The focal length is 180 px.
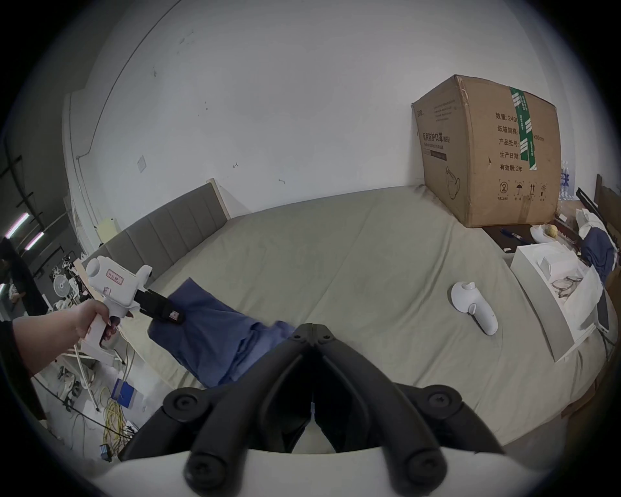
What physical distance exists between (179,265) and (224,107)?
113.0cm

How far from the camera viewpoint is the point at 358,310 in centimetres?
35.5

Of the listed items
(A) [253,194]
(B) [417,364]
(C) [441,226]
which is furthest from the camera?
(A) [253,194]

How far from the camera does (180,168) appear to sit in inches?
52.88

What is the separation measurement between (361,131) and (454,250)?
2.818 ft

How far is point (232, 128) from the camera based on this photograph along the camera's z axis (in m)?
1.070

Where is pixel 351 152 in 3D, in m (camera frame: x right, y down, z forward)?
(0.249, -0.580, 0.994)

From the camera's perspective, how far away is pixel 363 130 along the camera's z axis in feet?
2.958

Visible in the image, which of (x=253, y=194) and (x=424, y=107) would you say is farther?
(x=253, y=194)

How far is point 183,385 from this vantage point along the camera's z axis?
0.263 m

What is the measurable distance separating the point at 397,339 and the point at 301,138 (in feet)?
3.768

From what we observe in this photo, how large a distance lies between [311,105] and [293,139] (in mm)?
247

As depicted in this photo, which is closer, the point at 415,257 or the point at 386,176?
the point at 415,257

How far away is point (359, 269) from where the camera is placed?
46.2 centimetres

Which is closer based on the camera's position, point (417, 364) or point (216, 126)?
point (417, 364)

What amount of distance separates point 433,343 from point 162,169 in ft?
7.557

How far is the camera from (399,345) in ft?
0.857

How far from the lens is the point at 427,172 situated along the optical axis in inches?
33.69

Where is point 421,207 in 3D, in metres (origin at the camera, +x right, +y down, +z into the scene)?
(0.476, -0.177, 0.683)

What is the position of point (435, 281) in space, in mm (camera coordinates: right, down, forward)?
(281, 74, 347)

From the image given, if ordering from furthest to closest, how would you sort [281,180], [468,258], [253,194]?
[253,194], [281,180], [468,258]

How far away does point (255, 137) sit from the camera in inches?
42.38

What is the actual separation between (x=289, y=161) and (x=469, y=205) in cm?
104.2
